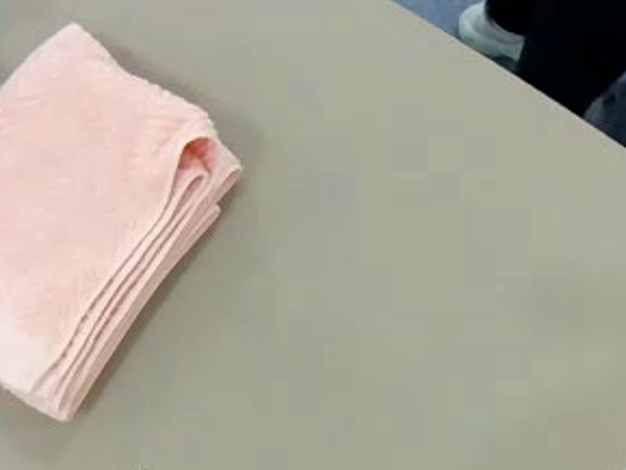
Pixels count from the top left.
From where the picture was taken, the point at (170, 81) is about 0.665 m away.
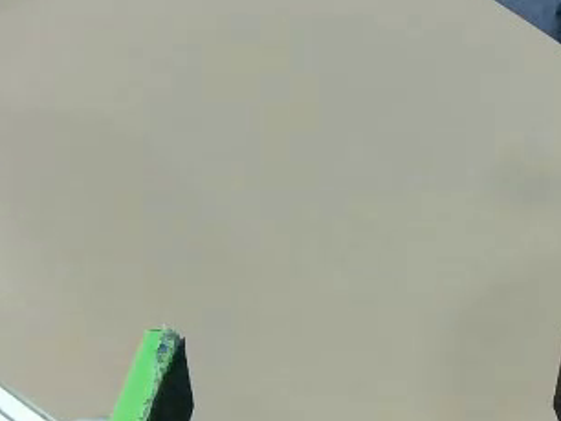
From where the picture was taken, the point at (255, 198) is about 0.630 m away.
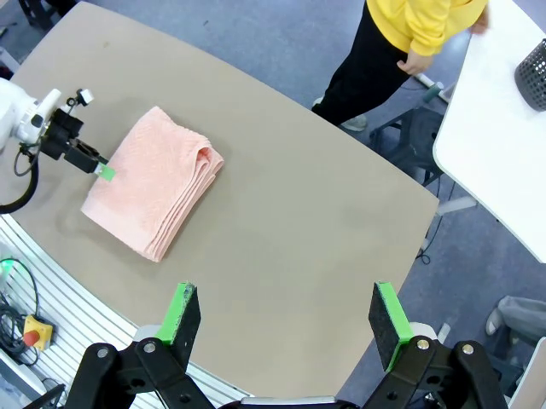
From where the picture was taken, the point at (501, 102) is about 0.758 m away.
